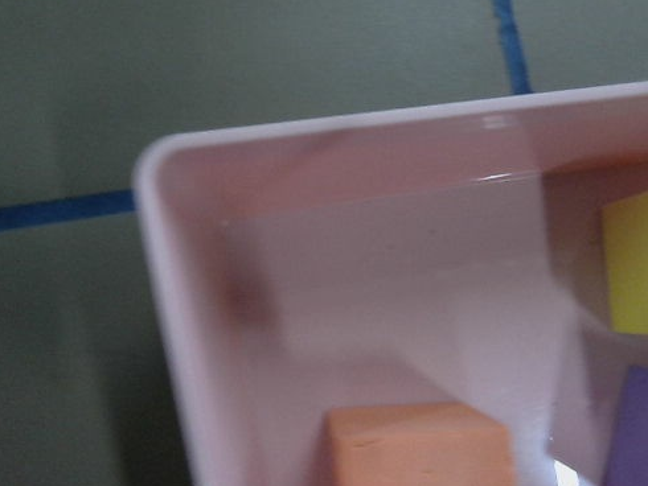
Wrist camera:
1. How far does the camera sit from the surface at (111, 374)?
a. 27.0 cm b. 16.6 cm
a.
2. How far is the surface at (569, 185) away from the surface at (247, 234)?
a. 10.1 cm b. 15.4 cm c. 23.4 cm
b.
3. I want to know how far the surface at (247, 234) is from the camera.
a. 4.2 cm b. 27.8 cm c. 7.8 cm d. 14.7 cm
b.
4. How far back from the lens is the surface at (593, 452)?
a. 15.8 cm b. 27.9 cm c. 9.0 cm
b.
5. What's the z-distance of the surface at (262, 231) from the camera?
a. 27.8 cm b. 16.5 cm
a.
6. How far off is the surface at (569, 185) from whoever took this picture?
a. 29.0 cm b. 52.7 cm
a.
7. Straight-line distance, the surface at (262, 231) to the surface at (593, 266)?
a. 15.7 cm b. 26.9 cm c. 9.1 cm d. 5.3 cm
a.
